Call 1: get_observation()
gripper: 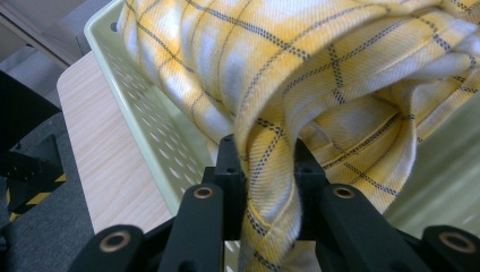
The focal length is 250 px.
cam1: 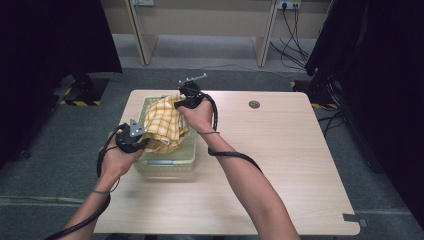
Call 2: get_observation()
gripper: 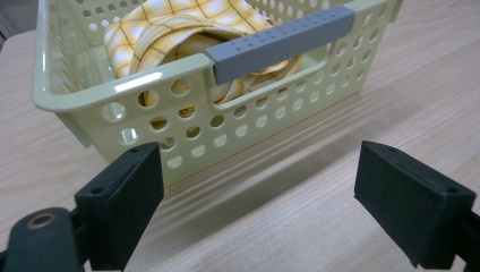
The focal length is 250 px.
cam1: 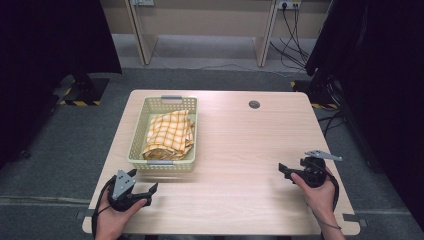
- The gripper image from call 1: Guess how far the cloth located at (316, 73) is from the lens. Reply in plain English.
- The camera sees the cloth located at (316, 73) at a depth of 2.8 inches.
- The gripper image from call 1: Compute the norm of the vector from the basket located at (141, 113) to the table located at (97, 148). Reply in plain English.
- The Euclidean distance from the basket located at (141, 113) to the table located at (97, 148) measures 5.4 inches.
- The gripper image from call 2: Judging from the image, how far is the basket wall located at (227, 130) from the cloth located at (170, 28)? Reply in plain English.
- Taking depth into account, the basket wall located at (227, 130) and the cloth located at (170, 28) are 3.1 inches apart.
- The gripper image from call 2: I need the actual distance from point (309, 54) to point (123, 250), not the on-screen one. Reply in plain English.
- The direct distance between point (309, 54) and point (123, 250) works out to 9.1 inches.
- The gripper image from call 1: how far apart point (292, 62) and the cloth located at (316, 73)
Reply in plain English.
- The estimated distance from the cloth located at (316, 73) to point (292, 62) is 0.4 inches.
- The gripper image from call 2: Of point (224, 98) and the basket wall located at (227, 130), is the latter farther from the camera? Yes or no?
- No
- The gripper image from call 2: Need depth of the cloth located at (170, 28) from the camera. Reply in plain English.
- The range from the camera to the cloth located at (170, 28) is 6.3 inches.
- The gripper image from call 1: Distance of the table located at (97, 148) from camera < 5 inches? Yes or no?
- No
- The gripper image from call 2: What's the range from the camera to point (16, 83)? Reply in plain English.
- The photo places point (16, 83) at a depth of 10.6 inches.
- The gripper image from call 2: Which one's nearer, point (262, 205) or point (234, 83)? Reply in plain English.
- In the depth comparison of point (262, 205) and point (234, 83), the closer one is point (262, 205).
